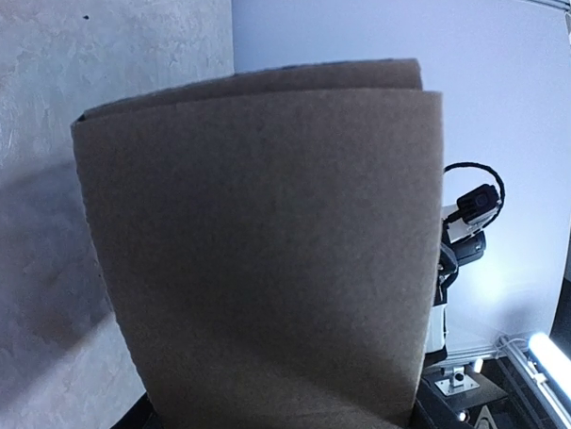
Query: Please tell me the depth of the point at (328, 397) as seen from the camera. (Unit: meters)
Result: 0.066 meters
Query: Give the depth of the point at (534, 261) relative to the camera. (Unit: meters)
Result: 0.764 meters
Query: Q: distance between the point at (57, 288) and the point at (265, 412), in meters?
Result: 0.189 meters
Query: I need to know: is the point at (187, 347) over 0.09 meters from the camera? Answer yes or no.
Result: no
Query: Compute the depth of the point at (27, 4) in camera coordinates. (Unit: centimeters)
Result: 13.7 centimeters
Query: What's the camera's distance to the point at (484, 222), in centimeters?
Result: 36.4 centimeters
